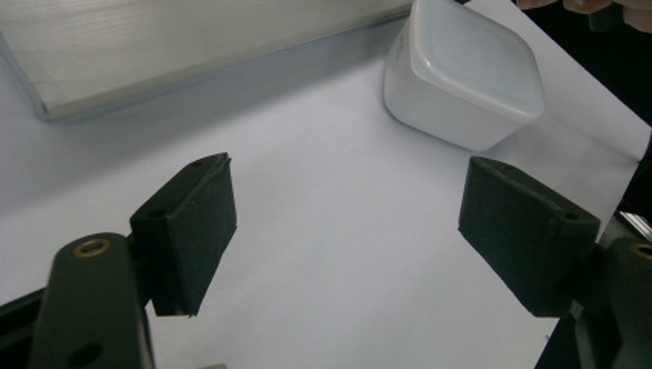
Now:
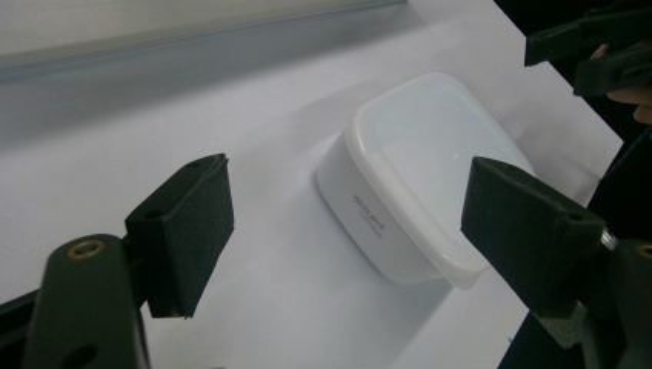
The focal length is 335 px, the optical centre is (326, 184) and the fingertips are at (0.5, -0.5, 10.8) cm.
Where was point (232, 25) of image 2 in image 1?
[269, 49]
